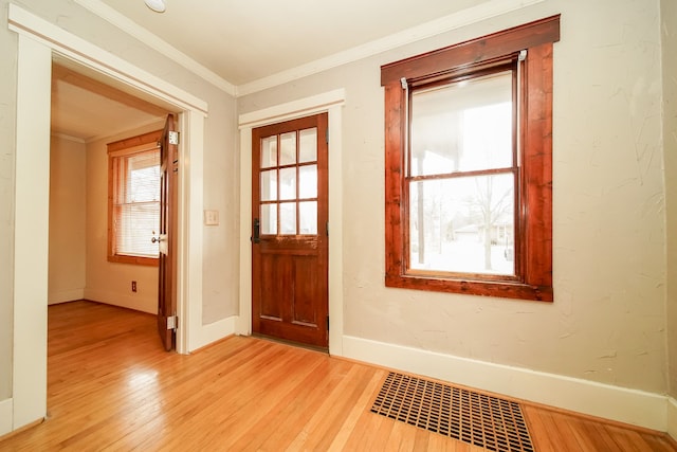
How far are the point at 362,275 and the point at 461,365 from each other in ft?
2.99

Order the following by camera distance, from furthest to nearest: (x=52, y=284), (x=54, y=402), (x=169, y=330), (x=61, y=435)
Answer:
(x=52, y=284), (x=169, y=330), (x=54, y=402), (x=61, y=435)

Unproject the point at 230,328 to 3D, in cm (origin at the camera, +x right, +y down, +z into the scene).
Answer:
(-108, 102, 263)

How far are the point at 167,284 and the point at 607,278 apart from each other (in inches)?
127

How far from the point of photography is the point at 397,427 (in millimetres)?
1409

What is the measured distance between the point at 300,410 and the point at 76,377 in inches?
66.0

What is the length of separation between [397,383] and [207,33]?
287cm

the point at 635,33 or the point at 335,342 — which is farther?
the point at 335,342

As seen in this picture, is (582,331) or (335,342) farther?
(335,342)

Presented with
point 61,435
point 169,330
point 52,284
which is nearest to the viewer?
point 61,435

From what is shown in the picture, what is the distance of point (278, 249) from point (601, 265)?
7.48ft

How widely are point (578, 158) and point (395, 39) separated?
149 cm

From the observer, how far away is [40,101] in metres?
1.46

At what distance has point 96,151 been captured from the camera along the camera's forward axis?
13.4 feet

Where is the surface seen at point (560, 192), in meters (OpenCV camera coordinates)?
(1.33, -0.20, 1.59)

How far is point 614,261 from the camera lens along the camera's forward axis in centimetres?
148

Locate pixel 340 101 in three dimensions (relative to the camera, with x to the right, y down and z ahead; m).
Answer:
(0.01, -1.04, 2.20)

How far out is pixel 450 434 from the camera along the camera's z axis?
4.43 ft

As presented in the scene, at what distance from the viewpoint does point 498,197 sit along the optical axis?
1.82 meters

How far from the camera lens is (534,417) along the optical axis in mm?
1490

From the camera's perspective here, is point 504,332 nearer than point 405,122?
Yes

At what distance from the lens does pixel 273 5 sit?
68.4 inches

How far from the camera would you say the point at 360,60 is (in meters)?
2.16
